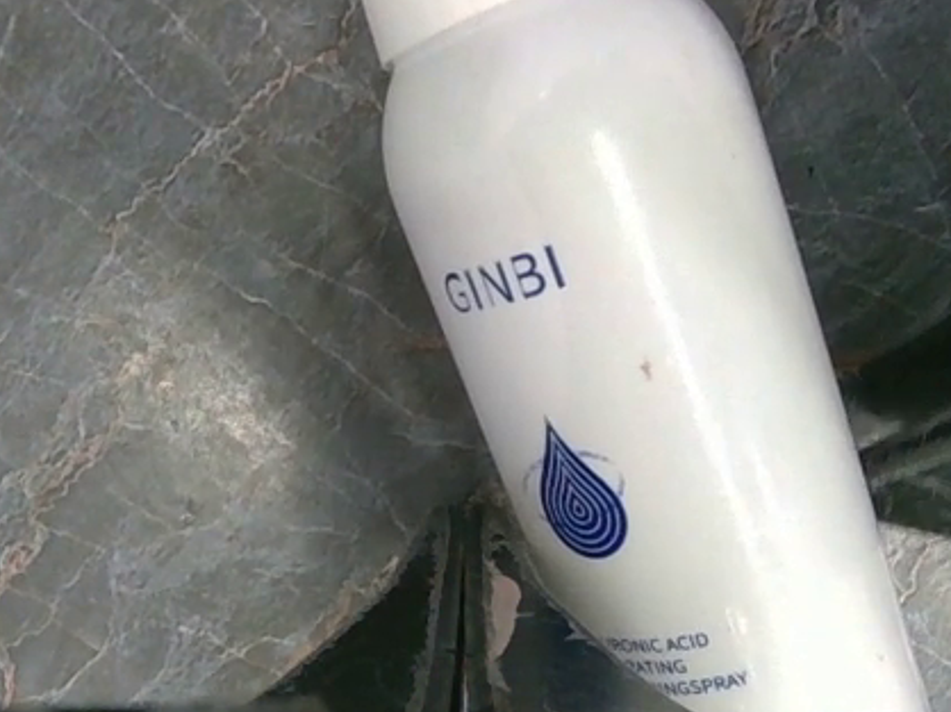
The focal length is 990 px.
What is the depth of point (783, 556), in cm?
10.9
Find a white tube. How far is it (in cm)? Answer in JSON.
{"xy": [572, 133], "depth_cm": 9.8}
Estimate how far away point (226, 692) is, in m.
0.157
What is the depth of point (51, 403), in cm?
14.4
